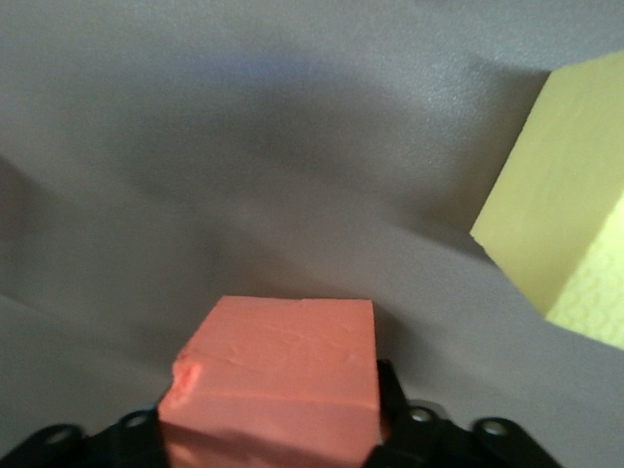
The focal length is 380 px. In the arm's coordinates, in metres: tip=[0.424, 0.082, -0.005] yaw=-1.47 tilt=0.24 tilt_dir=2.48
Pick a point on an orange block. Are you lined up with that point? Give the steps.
Orange block: at (274, 389)
Where the gripper would land: (290, 370)
Error right in the image: about 0.010 m (measured in the arm's xy plane; from this camera angle, the point appears left of the landing spot)
Error up in the image: about 0.036 m (measured in the arm's xy plane; from this camera angle, the point appears below the landing spot)
Image right, in the arm's axes = (cos(yaw), sin(yaw)) = (cos(-1.47), sin(-1.47)) = (0.101, -0.995)
Image up, in the arm's axes = (-sin(yaw), cos(yaw)) = (0.995, 0.101)
Move = error right * image right + error up * image up = 0.010 * (0.101, -0.995) + 0.036 * (0.995, 0.101) = (0.037, -0.006) m
New position = tip + move = (0.424, 0.082) + (0.037, -0.006) = (0.461, 0.076) m
Distance to move = sqrt(0.037^2 + (-0.006)^2) = 0.037 m
Lined up (within 0.02 m)? 0.037 >= 0.02, so no
